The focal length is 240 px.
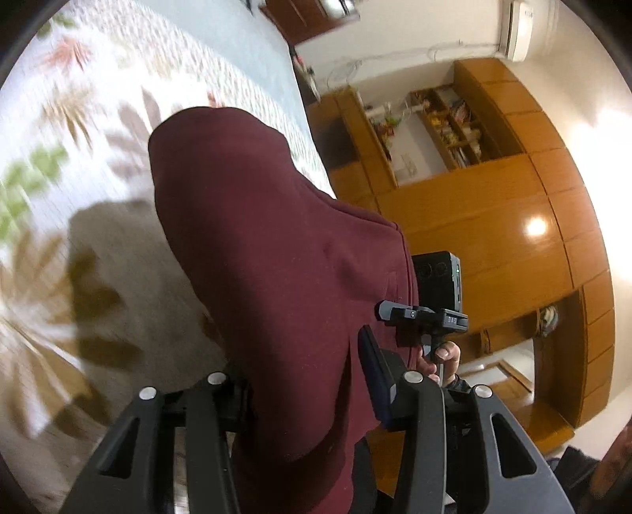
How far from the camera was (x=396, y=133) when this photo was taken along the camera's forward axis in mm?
2158

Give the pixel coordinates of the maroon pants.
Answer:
(257, 245)

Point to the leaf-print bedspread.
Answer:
(79, 166)

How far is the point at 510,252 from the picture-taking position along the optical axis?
49.51 inches

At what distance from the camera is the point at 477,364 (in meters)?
3.019

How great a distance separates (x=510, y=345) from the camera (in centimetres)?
141.6

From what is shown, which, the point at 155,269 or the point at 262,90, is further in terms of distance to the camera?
the point at 262,90

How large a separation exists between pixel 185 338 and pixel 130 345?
54 millimetres

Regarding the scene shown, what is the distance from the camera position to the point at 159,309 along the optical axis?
165mm

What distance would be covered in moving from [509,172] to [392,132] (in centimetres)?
132.2

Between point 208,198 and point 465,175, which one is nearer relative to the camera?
point 208,198

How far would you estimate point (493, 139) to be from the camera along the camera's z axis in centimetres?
152.4

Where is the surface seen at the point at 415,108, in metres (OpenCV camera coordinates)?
(1.014, -1.629, 1.909)

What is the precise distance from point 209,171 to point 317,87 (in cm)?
229.2

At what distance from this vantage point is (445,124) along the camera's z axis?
1.845 m

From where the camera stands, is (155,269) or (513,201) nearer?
(155,269)

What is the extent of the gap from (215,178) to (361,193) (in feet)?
5.660

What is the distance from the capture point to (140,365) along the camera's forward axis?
0.133m

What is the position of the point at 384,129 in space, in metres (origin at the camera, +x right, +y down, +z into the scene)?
(0.720, -1.447, 2.139)
